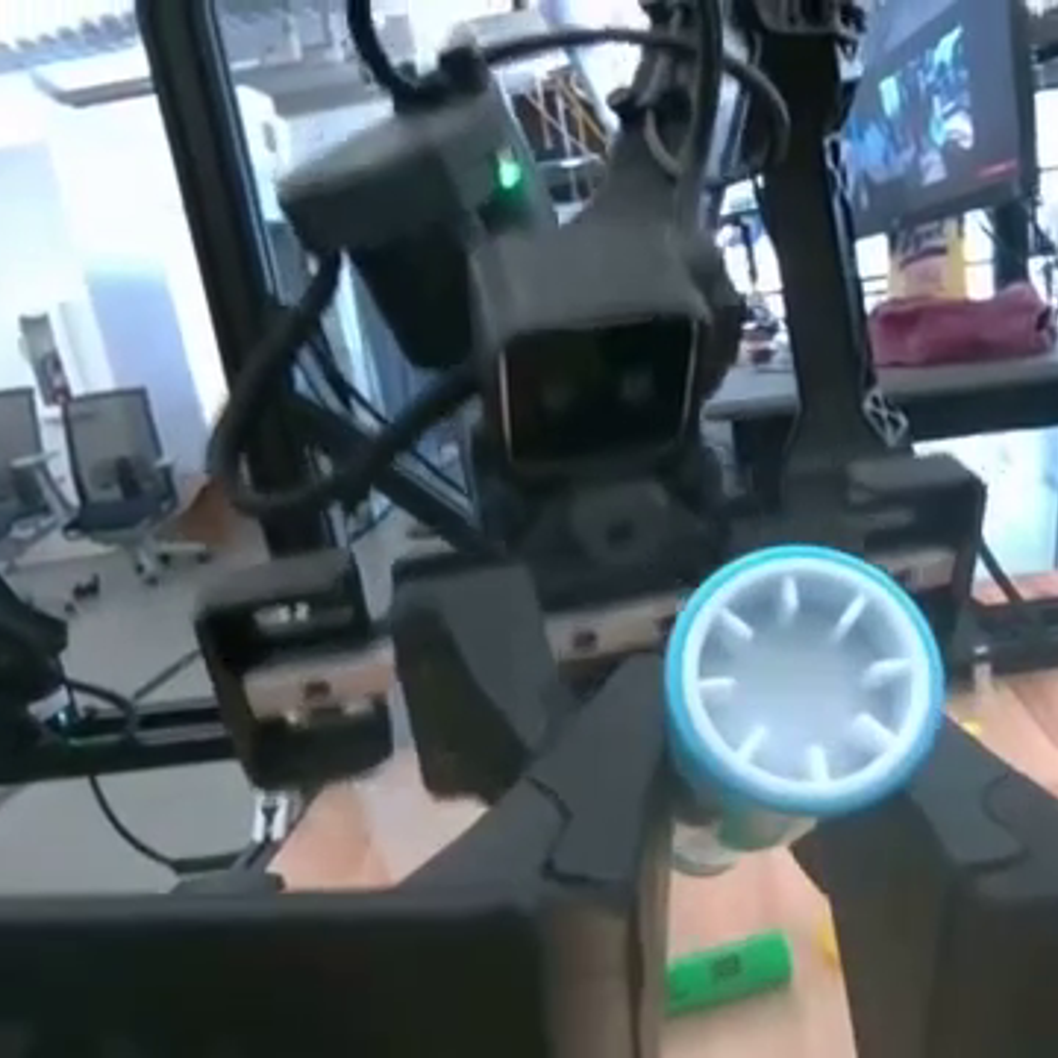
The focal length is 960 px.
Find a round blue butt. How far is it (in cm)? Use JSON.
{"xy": [806, 683], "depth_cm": 7.6}
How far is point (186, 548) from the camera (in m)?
4.834
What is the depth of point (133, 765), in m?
0.656
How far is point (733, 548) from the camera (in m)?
0.228
